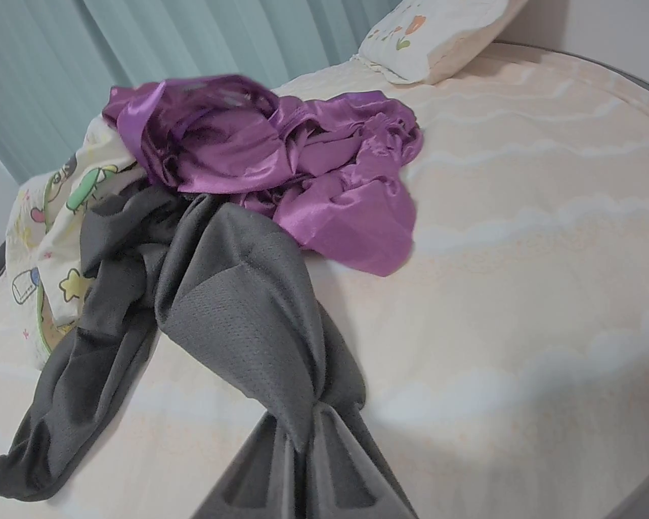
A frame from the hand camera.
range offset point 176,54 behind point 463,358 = 927 millimetres
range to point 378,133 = 184 millimetres
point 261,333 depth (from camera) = 90 millimetres
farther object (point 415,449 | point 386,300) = point 386,300
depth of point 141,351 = 130 millimetres
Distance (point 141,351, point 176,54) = 1564 millimetres
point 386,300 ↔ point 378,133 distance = 130 millimetres
